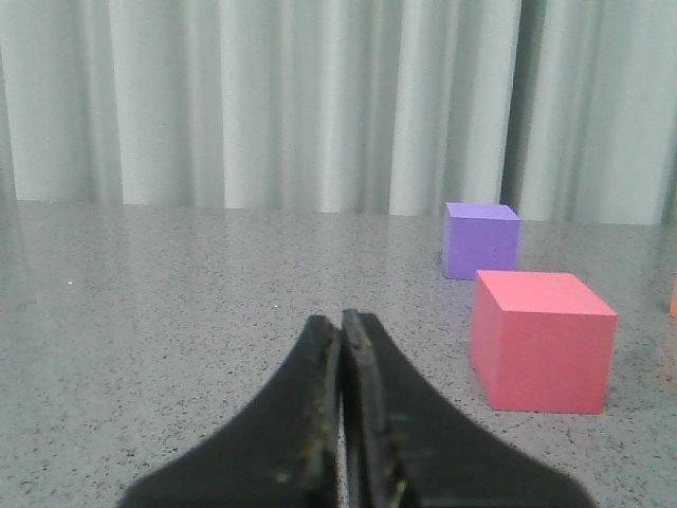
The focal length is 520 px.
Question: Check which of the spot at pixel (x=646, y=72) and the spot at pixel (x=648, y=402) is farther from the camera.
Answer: The spot at pixel (x=646, y=72) lies farther out.

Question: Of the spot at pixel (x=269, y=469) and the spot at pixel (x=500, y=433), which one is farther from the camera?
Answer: The spot at pixel (x=500, y=433).

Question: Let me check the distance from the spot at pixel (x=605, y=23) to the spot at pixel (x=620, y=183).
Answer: Looks like 20.6 cm.

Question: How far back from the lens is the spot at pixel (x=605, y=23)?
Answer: About 66.6 cm from the camera.

